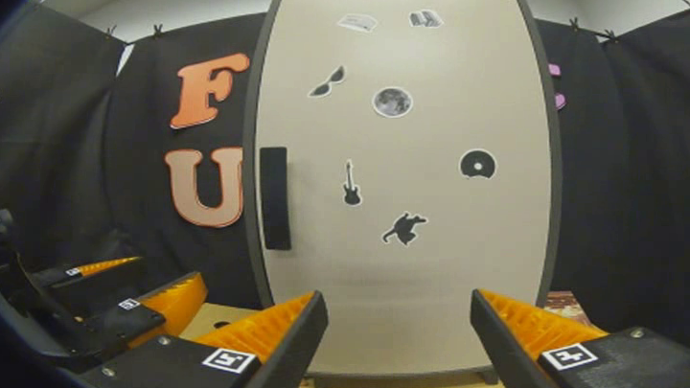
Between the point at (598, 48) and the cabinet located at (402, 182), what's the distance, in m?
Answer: 1.188 metres.
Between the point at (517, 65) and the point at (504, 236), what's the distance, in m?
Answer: 0.246 metres.
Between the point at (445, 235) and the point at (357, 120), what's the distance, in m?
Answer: 0.179 metres.
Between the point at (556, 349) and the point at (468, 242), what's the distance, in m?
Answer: 0.278 metres.
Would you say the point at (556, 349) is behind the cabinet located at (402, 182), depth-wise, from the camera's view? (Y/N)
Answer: N.
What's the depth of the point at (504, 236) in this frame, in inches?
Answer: 12.8 inches.
